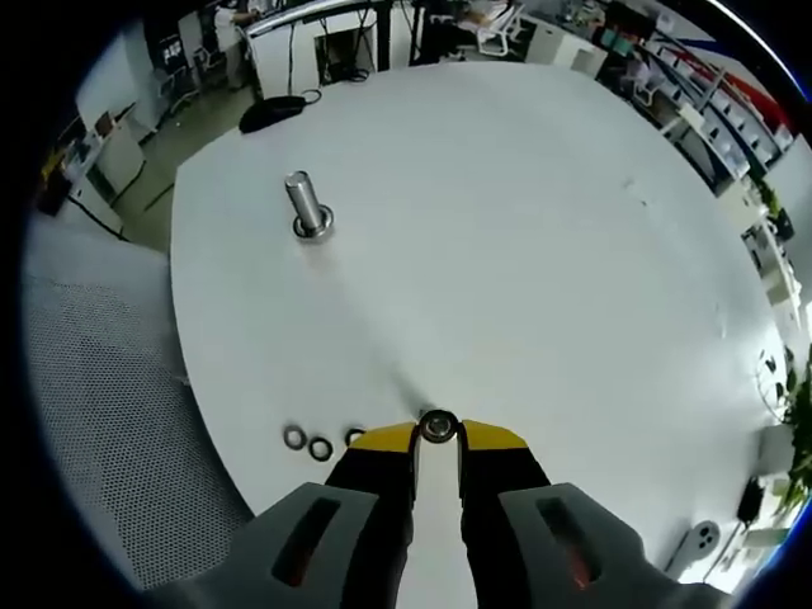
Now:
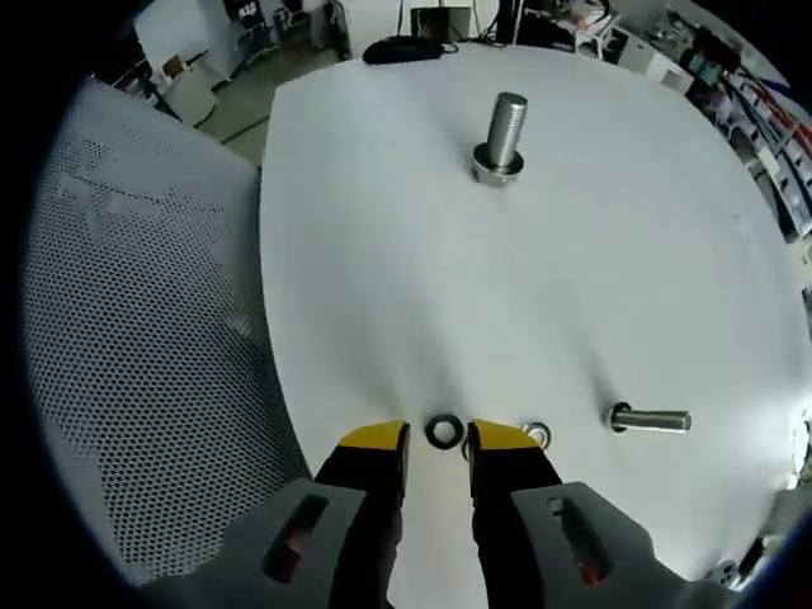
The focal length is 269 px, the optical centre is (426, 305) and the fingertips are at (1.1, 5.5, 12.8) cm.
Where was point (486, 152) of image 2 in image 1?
[302, 220]
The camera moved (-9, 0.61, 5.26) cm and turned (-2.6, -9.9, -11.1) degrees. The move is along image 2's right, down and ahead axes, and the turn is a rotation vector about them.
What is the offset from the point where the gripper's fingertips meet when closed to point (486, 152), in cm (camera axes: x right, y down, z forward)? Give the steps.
Match in image 1: (302, 220)
Lens distortion: too large to triangulate
Estimated depth ≈ 15.3 cm
Right of the camera ≈ 4.0 cm
Down from the camera ≈ -10.0 cm
Offset = (right, down, depth) − fingertips = (4.0, -10.0, 15.3) − (1.1, 5.5, 12.8) = (2.9, -15.5, 2.5) cm
Between the fingers? no
